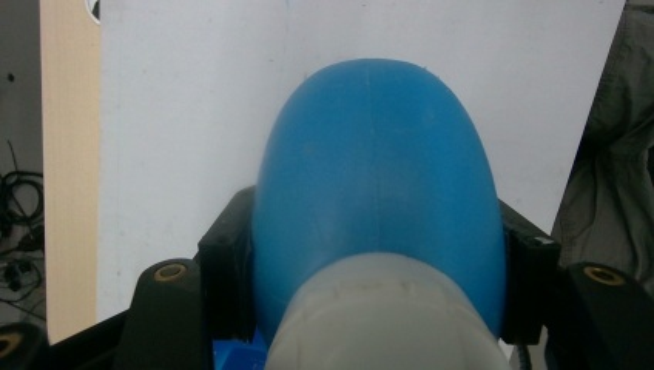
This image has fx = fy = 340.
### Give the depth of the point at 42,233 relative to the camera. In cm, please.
approx. 115.5 cm

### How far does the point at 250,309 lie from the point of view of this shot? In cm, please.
approx. 8.0 cm

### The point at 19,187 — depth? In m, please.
approx. 1.136 m

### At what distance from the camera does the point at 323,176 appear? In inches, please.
approx. 3.0 in

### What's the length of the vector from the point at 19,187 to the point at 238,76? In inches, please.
approx. 49.1 in

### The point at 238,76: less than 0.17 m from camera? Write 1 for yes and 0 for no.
0

